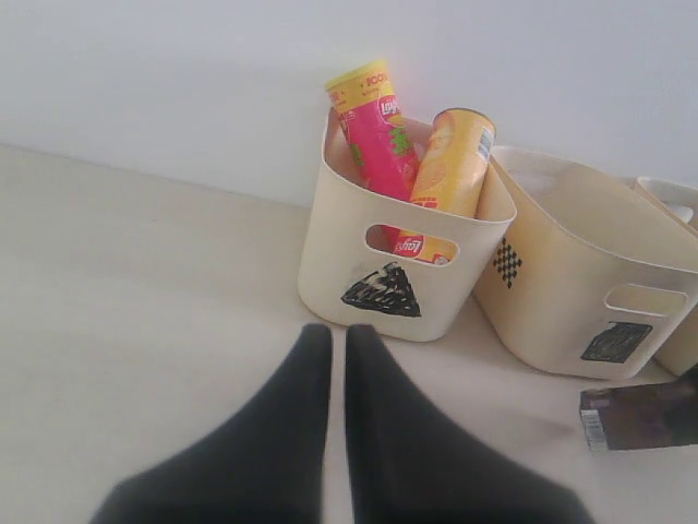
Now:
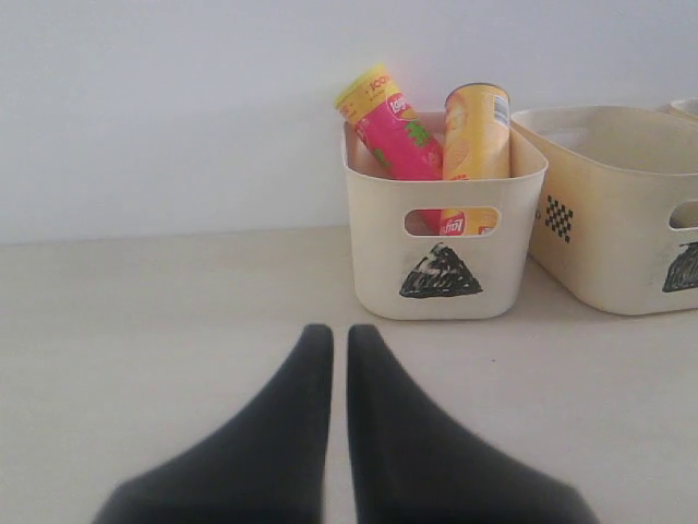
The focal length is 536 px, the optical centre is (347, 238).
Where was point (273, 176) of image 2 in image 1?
[243, 138]
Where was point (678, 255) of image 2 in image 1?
[605, 330]
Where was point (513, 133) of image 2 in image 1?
[490, 169]
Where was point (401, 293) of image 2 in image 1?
[343, 298]
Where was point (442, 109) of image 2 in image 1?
[429, 122]
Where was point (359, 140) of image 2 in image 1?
[340, 129]
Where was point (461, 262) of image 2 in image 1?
[409, 285]
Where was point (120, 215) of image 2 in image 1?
[70, 132]
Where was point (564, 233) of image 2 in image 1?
[508, 278]
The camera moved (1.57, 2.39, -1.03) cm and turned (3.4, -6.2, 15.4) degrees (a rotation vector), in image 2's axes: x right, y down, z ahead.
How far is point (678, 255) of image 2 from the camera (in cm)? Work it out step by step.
In image 1: (605, 330)
Lens distortion: small
With the camera's turn undone = (605, 330) rotated by (-3.4, 6.2, -15.4) degrees = (704, 284)
Parallax in y = 284 - 255 = 29 px
Pixels from centre = 284 - 238 = 46 px
Depth = (focal length * move down - pixels from centre * move ahead) / parallax = (536 * 2.39 - 46 * (-1.03)) / 29 = (1281.04 - (-47.38)) / 29 = 1328.42 / 29 = 45.8 cm
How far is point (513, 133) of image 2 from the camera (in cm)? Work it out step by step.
In image 1: (490, 169)
Lens distortion: small
With the camera's turn undone = (490, 169) rotated by (-3.4, 6.2, -15.4) degrees = (532, 155)
Parallax in y = 155 - 133 = 22 px
Pixels from centre = 155 - 238 = -83 px
Depth = (focal length * move down - pixels from centre * move ahead) / parallax = (536 * 2.39 - (-83) * (-1.03)) / 22 = (1281.04 - 85.49) / 22 = 1195.55 / 22 = 54.3 cm
